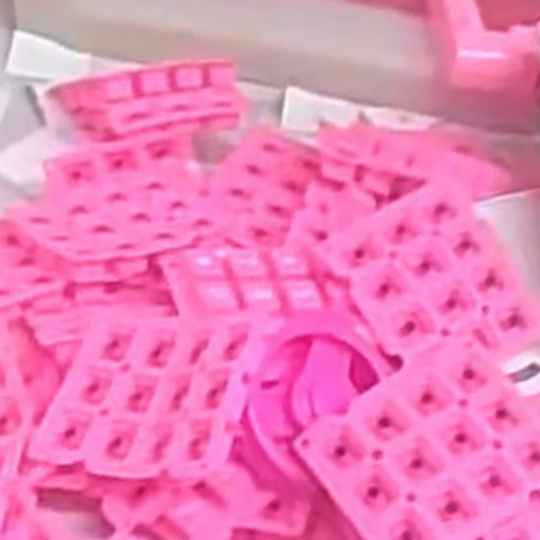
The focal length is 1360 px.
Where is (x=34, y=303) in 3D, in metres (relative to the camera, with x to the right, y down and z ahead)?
(-0.072, 0.011, 0.424)

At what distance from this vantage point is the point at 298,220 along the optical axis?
1.504ft

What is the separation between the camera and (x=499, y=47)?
0.518 meters

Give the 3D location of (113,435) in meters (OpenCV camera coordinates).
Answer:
(-0.043, 0.045, 0.371)

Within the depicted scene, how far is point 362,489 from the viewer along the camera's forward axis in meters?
0.354

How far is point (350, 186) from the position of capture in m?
0.462

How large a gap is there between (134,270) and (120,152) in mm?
57

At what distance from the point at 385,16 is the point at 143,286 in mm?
177

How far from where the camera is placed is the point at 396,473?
1.161ft

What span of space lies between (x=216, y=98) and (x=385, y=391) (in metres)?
0.163

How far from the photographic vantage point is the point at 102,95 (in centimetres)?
47.9

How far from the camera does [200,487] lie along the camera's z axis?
376 mm

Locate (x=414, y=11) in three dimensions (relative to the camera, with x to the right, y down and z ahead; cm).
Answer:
(5.8, -10.2, 54.8)

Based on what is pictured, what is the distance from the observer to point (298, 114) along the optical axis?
21.48 inches

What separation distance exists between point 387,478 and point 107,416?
0.262ft

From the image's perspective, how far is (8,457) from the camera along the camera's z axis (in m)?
0.368
